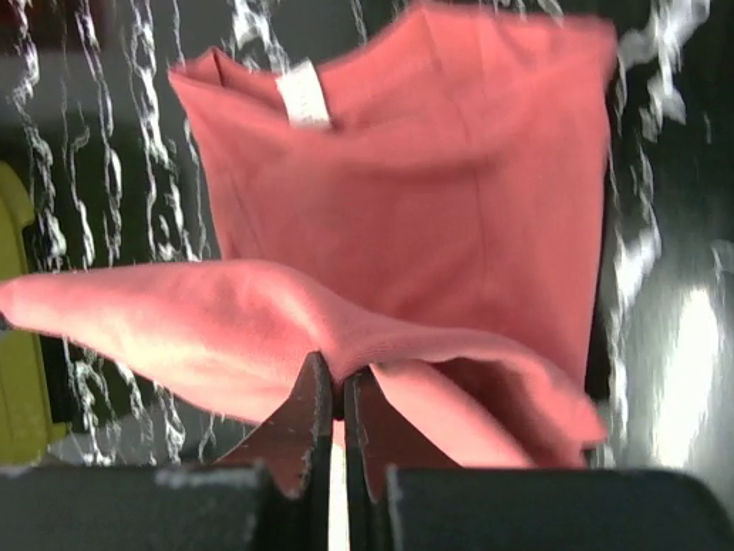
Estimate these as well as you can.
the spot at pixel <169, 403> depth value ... 0.479 metres.
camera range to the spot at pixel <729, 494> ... 0.251 metres.
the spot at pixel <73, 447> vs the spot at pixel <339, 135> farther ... The spot at pixel <73, 447>.
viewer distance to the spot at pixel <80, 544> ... 0.030 metres.
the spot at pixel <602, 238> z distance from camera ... 0.252 metres.
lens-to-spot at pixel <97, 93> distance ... 0.418 metres.
